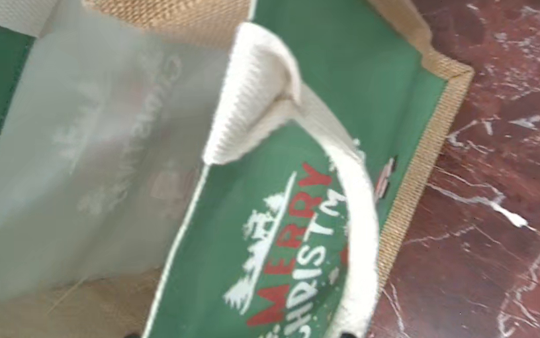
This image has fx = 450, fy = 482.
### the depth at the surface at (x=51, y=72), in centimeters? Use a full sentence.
In this image, the depth of the surface at (x=51, y=72) is roughly 23.0cm.

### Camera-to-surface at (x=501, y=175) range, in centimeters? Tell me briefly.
Measured from the camera, the surface at (x=501, y=175) is 30.4cm away.

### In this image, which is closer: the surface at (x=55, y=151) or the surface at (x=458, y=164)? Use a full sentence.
The surface at (x=55, y=151) and the surface at (x=458, y=164) differ in depth, and the closer of them is the surface at (x=55, y=151).

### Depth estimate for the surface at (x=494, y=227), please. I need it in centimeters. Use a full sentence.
The camera sees the surface at (x=494, y=227) at a depth of 30.6cm.

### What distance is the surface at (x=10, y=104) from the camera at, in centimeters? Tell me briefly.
Measured from the camera, the surface at (x=10, y=104) is 22.1cm away.

